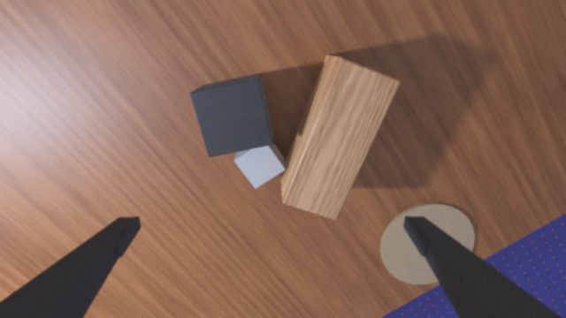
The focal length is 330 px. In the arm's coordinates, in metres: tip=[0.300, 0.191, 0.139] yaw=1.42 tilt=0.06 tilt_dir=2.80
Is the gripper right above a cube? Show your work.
Cube: at (260, 163)
Going straight down, the gripper lands at: (272, 129)
Offset right in the image ~ -0.009 m
Offset up in the image ~ -0.021 m
Image right, in the arm's axes = (cos(yaw), sin(yaw)) = (cos(1.42), sin(1.42)) = (0.150, 0.989)
Image up, in the arm's axes = (-sin(yaw), cos(yaw)) = (-0.989, 0.150)
Move = offset right * image right + offset up * image up = -0.009 * (0.150, 0.989) + (-0.021) * (-0.989, 0.150) = (0.019, -0.012) m
Goal = tip + move = (0.300, 0.191) + (0.019, -0.012) = (0.319, 0.179) m
Distance to move = sqrt(0.019**2 + (-0.012)**2) = 0.022 m
Lined up (within 0.02 m)? 0.022 >= 0.02, so no
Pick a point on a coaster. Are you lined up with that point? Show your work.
Coaster: at (405, 253)
Going straight down, the gripper lands at: (272, 129)
Offset right in the image ~ 0.130 m
Offset up in the image ~ -0.123 m
Image right, in the arm's axes = (cos(yaw), sin(yaw)) = (cos(1.42), sin(1.42)) = (0.150, 0.989)
Image up, in the arm's axes = (-sin(yaw), cos(yaw)) = (-0.989, 0.150)
Move = offset right * image right + offset up * image up = 0.130 * (0.150, 0.989) + (-0.123) * (-0.989, 0.150) = (0.141, 0.110) m
Goal = tip + move = (0.300, 0.191) + (0.141, 0.110) = (0.441, 0.301) m
Distance to move = sqrt(0.141**2 + 0.110**2) = 0.179 m
Lined up (within 0.02 m)? 0.179 >= 0.02, so no
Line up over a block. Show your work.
Block: at (233, 115)
Going straight down, the gripper lands at: (272, 129)
Offset right in the image ~ -0.027 m
Offset up in the image ~ 0.022 m
Image right, in the arm's axes = (cos(yaw), sin(yaw)) = (cos(1.42), sin(1.42)) = (0.150, 0.989)
Image up, in the arm's axes = (-sin(yaw), cos(yaw)) = (-0.989, 0.150)
Move = offset right * image right + offset up * image up = -0.027 * (0.150, 0.989) + 0.022 * (-0.989, 0.150) = (-0.026, -0.023) m
Goal = tip + move = (0.300, 0.191) + (-0.026, -0.023) = (0.274, 0.168) m
Distance to move = sqrt((-0.026)**2 + (-0.023)**2) = 0.035 m
Lined up before moving (within 0.02 m)? 0.035 >= 0.02, so no
